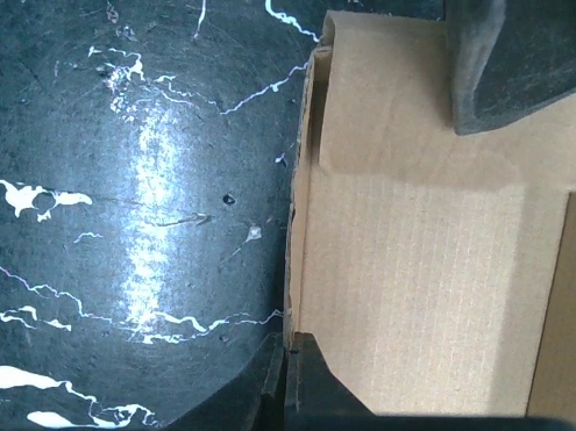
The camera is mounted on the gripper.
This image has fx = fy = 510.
axial distance tip to the brown corrugated cardboard box @ x=445, y=232:
1.4 inches
the brown corrugated cardboard box @ x=445, y=232 left or right of hand:
right
